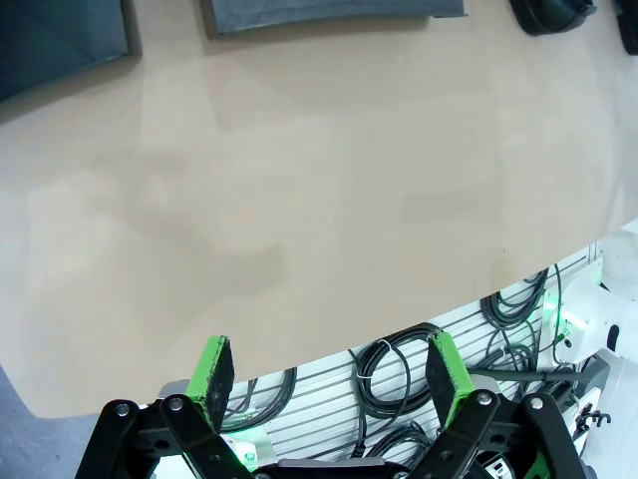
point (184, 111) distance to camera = 27.4 cm.
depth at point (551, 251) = 42.6 cm.
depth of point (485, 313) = 59.5 cm.
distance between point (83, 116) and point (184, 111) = 9.3 cm.
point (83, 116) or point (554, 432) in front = Point (554, 432).
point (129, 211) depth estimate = 28.0 cm.
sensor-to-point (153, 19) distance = 24.6 cm.
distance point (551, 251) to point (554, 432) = 43.7 cm.
